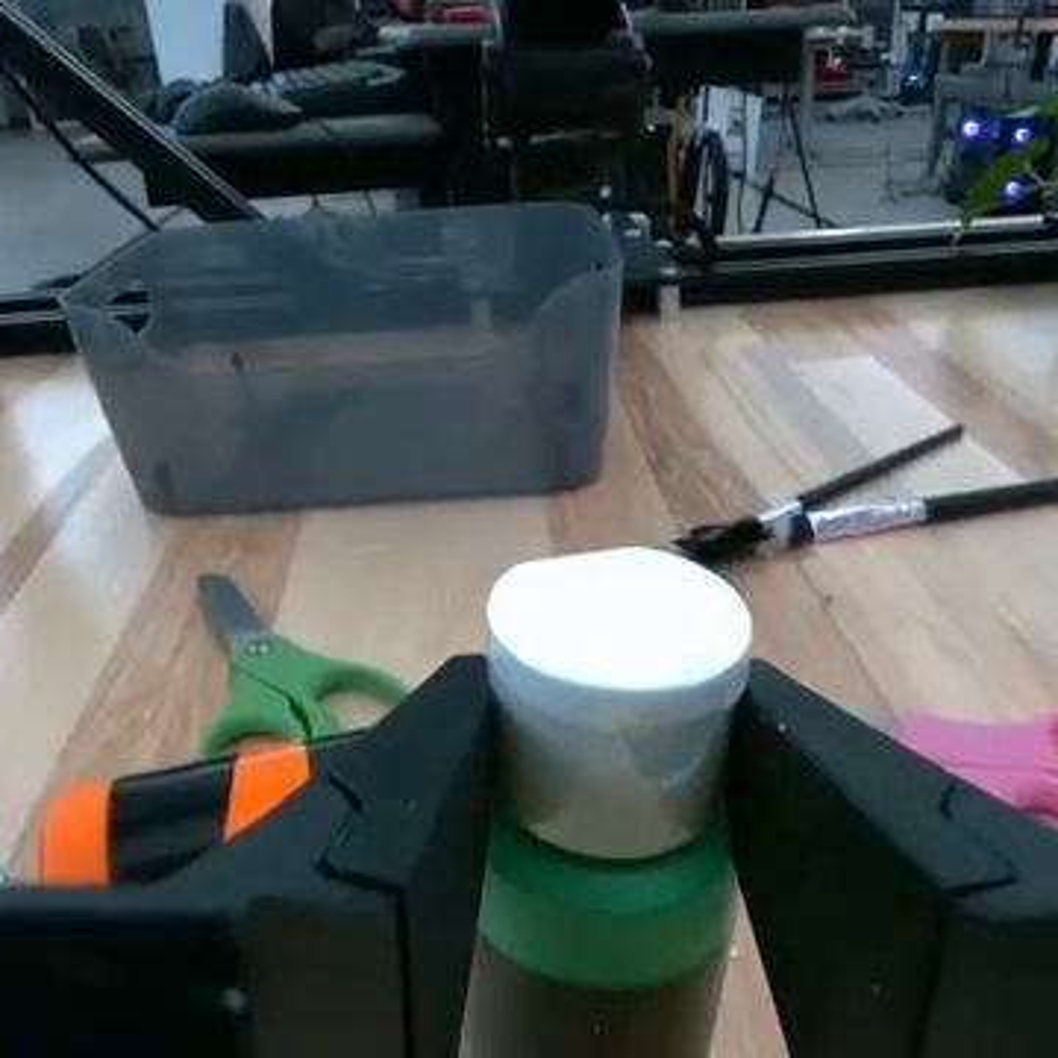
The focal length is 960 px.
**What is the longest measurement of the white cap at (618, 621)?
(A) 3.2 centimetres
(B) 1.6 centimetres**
(A)

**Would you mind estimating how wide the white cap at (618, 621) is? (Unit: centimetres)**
2.2 centimetres.

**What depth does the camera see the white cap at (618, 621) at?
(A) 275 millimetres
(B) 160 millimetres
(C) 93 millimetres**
(C)

